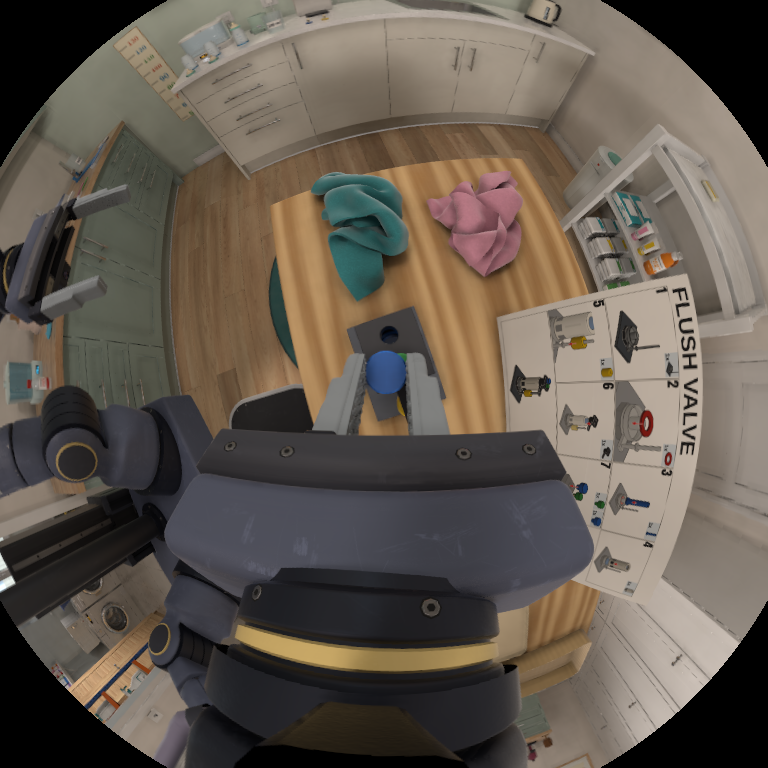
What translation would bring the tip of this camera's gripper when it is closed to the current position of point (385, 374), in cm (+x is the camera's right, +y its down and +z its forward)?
(-0.1, 0.4, -0.5)

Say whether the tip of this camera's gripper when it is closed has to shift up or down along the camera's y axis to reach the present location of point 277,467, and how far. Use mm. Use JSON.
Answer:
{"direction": "down", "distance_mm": 33}

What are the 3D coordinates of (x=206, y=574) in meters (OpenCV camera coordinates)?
(-0.049, 0.053, 0.048)

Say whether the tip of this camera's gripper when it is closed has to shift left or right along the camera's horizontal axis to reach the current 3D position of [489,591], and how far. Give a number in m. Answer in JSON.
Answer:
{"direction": "right", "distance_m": 0.020}

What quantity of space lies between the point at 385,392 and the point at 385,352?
24mm

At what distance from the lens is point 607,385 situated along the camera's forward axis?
0.793 feet

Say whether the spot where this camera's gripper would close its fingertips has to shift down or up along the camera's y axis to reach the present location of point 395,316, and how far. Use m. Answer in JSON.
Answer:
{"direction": "up", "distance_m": 0.043}

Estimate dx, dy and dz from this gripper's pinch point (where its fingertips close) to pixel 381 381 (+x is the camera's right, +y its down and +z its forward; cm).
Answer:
(-0.3, 0.9, -0.5)

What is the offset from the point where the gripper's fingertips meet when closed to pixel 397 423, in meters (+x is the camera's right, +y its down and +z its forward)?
(0.020, 0.072, 0.248)

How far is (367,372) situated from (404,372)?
0.072ft

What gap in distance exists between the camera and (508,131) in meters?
1.122

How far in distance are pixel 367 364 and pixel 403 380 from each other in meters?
0.024

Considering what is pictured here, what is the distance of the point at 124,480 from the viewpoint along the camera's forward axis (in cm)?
24.1

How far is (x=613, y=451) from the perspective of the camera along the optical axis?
0.234 metres

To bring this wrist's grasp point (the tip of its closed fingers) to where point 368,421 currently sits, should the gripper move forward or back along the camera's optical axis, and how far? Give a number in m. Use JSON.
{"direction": "forward", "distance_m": 0.250}

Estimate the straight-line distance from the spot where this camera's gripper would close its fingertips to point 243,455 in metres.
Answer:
0.108

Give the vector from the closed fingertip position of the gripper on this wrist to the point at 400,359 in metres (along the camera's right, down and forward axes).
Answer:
(0.008, -0.004, -0.006)

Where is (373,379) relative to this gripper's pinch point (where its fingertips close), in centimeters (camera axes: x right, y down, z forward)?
(-0.8, 0.7, -0.5)

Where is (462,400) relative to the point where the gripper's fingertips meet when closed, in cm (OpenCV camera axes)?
(12.2, 3.6, 24.1)

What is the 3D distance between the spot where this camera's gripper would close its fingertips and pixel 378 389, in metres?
0.015
